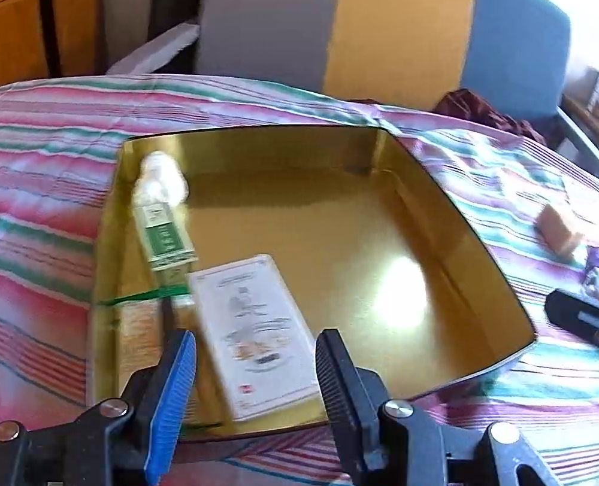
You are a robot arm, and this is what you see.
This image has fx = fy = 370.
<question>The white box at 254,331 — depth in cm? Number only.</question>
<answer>18.9</answer>
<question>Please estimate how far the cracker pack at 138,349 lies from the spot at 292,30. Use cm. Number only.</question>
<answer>94.2</answer>
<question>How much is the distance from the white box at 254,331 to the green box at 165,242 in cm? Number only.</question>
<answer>10.8</answer>
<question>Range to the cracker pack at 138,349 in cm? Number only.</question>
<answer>19.8</answer>
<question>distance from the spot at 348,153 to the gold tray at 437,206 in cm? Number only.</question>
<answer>12.1</answer>
